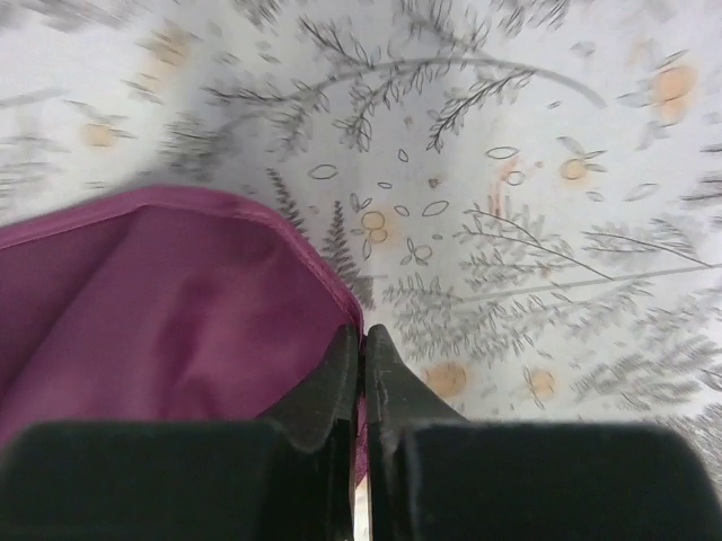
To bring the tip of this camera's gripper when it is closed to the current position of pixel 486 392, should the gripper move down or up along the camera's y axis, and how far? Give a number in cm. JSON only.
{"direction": "down", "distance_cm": 3.7}

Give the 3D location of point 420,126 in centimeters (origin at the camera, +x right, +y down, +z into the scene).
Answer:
(2.2, -5.2, 17.7)

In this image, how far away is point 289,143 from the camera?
18.0 cm

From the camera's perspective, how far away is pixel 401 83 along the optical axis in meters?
0.171

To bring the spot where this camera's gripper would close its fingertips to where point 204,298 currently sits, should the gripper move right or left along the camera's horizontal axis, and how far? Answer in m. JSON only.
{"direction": "left", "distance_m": 0.062}

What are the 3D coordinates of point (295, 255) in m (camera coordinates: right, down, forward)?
(-0.026, -0.006, 0.192)

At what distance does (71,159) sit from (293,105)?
0.086m

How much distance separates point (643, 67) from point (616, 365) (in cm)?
12.7

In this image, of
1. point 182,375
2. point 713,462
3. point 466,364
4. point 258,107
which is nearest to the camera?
point 258,107

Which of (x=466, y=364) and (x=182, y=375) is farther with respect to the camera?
(x=466, y=364)

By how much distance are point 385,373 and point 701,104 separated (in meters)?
0.160

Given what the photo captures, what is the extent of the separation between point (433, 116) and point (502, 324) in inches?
3.65

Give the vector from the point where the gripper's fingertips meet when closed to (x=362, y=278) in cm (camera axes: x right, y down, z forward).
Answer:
(0.0, -1.7, 5.3)

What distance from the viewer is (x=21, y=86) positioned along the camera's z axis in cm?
17.1

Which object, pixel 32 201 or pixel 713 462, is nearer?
pixel 32 201

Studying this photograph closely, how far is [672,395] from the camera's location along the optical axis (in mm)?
226

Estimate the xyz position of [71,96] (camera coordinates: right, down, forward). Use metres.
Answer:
(-0.102, -0.062, 0.173)

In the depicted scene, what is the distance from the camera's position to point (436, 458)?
0.106 ft

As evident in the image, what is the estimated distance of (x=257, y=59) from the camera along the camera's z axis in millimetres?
168

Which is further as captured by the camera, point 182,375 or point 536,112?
point 182,375

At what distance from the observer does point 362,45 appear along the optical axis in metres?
0.166

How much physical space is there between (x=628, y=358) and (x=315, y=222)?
0.503 ft

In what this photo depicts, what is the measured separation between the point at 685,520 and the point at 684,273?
207 mm

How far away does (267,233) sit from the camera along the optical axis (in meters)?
0.190

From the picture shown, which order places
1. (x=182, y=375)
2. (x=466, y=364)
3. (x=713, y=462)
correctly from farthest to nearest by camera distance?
(x=713, y=462) → (x=466, y=364) → (x=182, y=375)

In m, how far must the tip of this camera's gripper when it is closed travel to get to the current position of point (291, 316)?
0.051

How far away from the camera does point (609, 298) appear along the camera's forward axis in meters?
0.205
